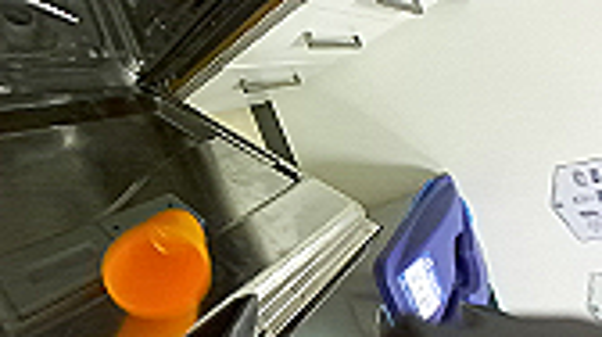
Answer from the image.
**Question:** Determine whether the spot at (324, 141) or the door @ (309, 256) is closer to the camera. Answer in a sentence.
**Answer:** The door @ (309, 256) is closer.

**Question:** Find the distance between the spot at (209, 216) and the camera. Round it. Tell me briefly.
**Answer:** Maybe 0.45m.

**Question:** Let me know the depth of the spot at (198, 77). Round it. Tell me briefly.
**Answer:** 0.76m from the camera.

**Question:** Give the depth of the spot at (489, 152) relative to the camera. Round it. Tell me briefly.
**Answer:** Maybe 0.92m.

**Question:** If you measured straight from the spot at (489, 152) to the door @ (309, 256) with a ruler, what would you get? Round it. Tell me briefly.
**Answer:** Around 0.74m, point to point.

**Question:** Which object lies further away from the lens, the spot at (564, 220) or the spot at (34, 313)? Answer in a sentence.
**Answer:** My answer is the spot at (564, 220).

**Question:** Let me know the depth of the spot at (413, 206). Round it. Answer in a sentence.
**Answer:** The camera is 0.81m from the spot at (413, 206).

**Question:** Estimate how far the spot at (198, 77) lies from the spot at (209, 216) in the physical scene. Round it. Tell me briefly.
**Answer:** Estimated: 0.43m.

